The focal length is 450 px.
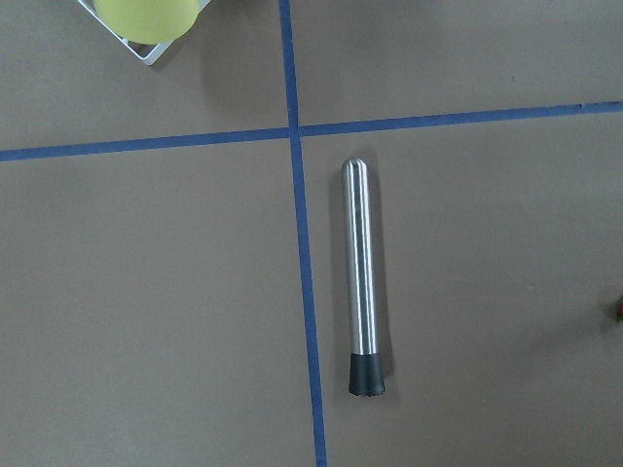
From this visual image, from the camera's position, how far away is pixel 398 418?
16.29 inches

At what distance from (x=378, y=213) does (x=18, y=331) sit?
0.346 m

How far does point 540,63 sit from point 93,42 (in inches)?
16.20

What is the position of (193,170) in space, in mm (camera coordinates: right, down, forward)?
(-109, -60, 415)

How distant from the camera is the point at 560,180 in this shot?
1.363 feet

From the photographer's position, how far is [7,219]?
1.358ft

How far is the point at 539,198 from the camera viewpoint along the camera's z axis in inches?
16.34

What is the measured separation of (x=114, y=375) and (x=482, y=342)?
1.108 ft

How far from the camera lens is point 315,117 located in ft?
1.362

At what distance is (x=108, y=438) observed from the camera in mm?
413

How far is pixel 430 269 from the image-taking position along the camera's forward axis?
415 mm

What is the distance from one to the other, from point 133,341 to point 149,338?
0.048 ft

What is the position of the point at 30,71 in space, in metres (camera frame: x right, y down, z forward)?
(-0.259, -0.152, 0.415)

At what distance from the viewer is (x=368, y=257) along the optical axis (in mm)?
401

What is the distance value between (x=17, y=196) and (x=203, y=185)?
17.2 cm

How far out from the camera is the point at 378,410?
0.414m

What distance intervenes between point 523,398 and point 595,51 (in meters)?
0.327

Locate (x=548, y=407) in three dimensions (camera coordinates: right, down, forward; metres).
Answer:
(0.217, 0.157, 0.414)
